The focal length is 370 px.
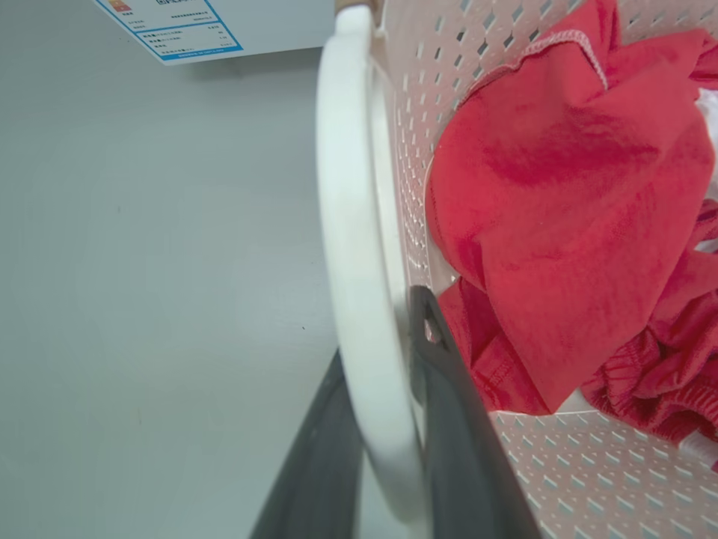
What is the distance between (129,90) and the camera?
10.86 inches

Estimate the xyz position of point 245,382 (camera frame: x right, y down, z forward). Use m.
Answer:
(-0.078, 0.079, 0.259)

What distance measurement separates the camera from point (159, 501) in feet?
0.84

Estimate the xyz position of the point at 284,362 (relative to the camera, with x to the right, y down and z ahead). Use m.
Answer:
(-0.051, 0.065, 0.257)

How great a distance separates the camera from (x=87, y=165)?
0.27 meters

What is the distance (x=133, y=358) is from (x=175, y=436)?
6.1 cm

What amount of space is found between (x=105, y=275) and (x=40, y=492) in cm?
16.4

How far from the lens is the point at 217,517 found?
0.814ft

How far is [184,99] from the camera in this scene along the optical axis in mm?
274

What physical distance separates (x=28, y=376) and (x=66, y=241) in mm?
100

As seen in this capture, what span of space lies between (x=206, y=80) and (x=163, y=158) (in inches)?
2.49

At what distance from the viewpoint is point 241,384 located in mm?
259

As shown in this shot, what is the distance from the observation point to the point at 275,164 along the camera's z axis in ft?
0.88

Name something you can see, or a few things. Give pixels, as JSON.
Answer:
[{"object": "handle", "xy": [351, 224]}]

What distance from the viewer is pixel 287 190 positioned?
0.27 meters
